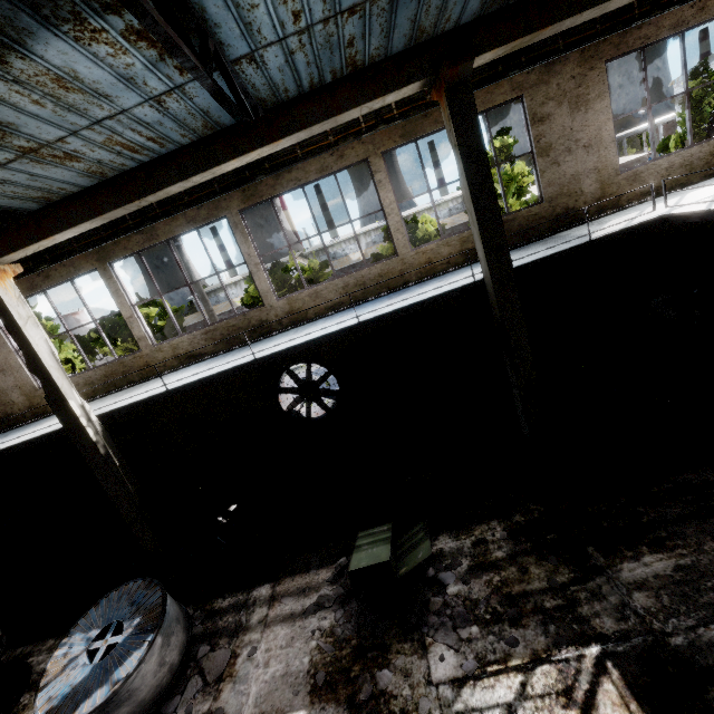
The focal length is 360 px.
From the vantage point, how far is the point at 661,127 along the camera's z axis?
6028cm

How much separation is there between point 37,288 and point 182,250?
5163 millimetres

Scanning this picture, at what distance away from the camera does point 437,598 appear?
18.9 ft

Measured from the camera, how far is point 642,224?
7363mm

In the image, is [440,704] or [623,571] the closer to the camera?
[440,704]

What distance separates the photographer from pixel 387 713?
4609 millimetres

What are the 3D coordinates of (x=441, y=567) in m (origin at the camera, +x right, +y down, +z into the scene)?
(1.48, 3.69, 6.26)

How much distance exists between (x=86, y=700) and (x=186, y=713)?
1.45m

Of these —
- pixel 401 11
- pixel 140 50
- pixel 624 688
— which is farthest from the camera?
pixel 401 11

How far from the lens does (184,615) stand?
669cm

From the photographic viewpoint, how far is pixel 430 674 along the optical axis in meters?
4.85

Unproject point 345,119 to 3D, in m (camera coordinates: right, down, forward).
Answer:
(-0.22, -4.45, 6.70)

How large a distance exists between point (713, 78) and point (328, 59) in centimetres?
2988

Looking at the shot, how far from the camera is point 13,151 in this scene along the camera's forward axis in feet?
23.0

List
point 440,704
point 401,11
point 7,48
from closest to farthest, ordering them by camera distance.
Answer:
1. point 440,704
2. point 7,48
3. point 401,11

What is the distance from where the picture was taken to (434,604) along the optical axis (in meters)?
5.70

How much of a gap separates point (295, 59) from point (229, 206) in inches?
148

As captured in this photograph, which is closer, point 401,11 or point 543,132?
point 401,11

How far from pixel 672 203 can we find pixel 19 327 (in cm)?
1451

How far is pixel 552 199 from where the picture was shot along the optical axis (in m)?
9.53

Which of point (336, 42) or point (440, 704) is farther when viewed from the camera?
point (336, 42)

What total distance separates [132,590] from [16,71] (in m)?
8.77

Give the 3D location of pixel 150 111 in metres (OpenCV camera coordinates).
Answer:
(-4.25, -5.05, 7.33)
